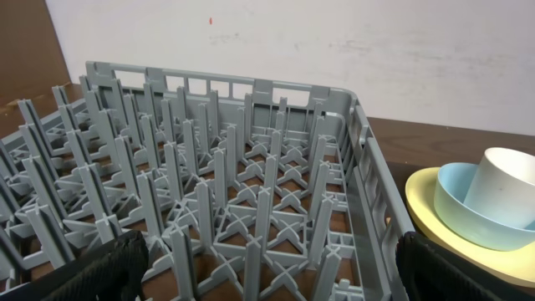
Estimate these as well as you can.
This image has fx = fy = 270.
- Can you tell me the distance from the gripper's fingers to the bowl seen at (496, 237)?
- It's 30.7 cm.
